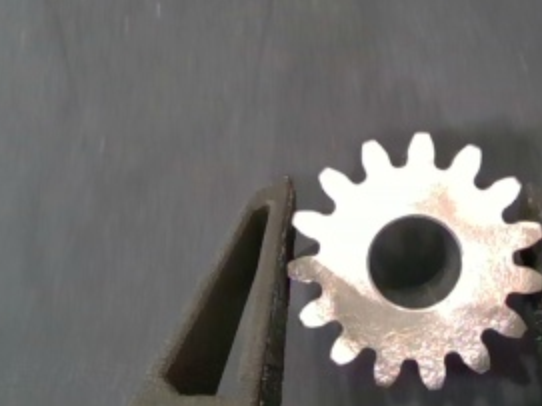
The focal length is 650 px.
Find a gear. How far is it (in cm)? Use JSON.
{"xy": [417, 317], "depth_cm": 11.6}
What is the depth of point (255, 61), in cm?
15.2
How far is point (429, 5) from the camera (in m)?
0.150
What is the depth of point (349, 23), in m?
0.151
